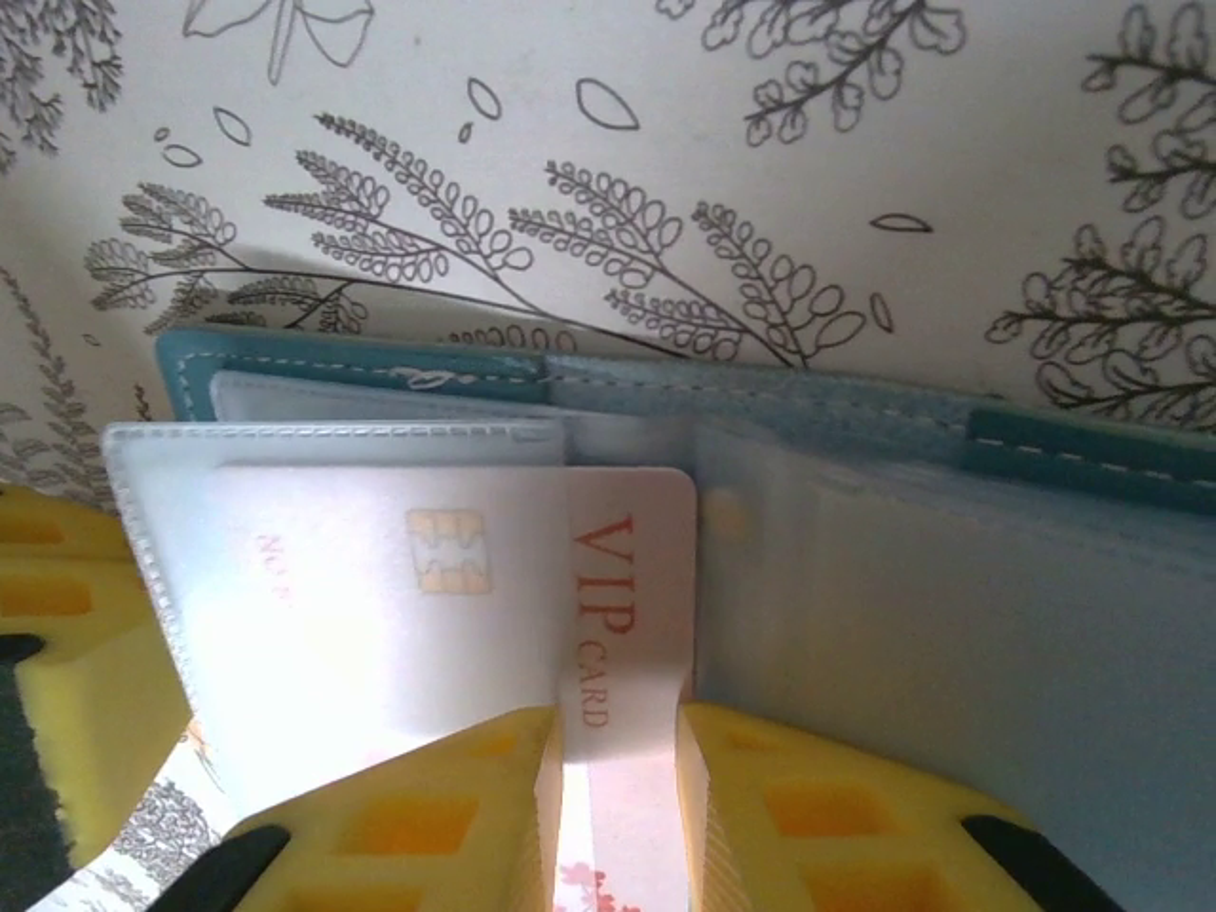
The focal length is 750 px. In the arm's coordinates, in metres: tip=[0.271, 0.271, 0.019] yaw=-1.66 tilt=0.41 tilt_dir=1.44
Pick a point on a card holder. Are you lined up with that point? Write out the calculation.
Card holder: at (990, 618)
Spot straight below the gripper: (623, 738)
Gap right in the image ≈ 0.036 m
Gap up in the image ≈ 0.030 m
Image right, in the arm's axes = (cos(yaw), sin(yaw)) = (cos(-1.66), sin(-1.66)) = (-0.089, -0.996)
Image up, in the arm's axes = (-sin(yaw), cos(yaw)) = (0.996, -0.089)
Move = gap right · image right + gap up · image up = 0.036 · (-0.089, -0.996) + 0.030 · (0.996, -0.089) = (0.027, -0.039) m
Goal = tip + move = (0.271, 0.271) + (0.027, -0.039) = (0.298, 0.232) m
Distance to move = √(0.027² + (-0.039)²) = 0.047 m
Lined up (within 0.02 m)? 0.047 ≥ 0.02, so no
